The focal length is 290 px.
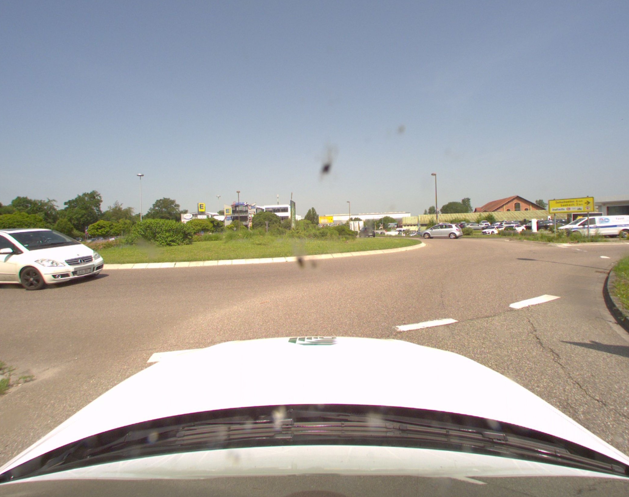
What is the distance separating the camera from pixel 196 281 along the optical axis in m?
7.92

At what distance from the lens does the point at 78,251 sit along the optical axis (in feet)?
28.7

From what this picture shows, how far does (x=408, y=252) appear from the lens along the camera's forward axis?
13906mm

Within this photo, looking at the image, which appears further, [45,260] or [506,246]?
[506,246]

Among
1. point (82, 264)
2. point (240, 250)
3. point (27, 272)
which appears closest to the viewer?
point (27, 272)

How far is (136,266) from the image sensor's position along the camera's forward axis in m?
10.7

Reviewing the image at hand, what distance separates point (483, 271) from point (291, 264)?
6.07 meters

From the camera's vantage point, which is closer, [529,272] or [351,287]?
[351,287]

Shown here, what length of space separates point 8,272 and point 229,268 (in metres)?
5.61

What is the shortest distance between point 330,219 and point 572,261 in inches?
1529

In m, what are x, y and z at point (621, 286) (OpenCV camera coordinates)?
(6.27, 0.75, 6.24)

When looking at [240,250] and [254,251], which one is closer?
[254,251]

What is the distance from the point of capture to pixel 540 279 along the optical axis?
25.0 feet

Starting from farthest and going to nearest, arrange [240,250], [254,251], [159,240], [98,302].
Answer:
1. [159,240]
2. [240,250]
3. [254,251]
4. [98,302]

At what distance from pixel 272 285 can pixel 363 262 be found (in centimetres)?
452

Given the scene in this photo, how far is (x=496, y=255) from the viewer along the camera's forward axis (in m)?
12.9

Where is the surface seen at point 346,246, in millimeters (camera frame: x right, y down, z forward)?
(1656, -140, 15428)

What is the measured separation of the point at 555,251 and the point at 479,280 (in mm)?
10324

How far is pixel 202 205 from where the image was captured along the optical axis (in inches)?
2639

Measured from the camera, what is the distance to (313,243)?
17260mm

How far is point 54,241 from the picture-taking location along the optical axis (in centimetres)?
876

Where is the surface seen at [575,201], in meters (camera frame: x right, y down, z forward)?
(17.82, -3.24, 20.36)

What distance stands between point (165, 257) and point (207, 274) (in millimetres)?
4307
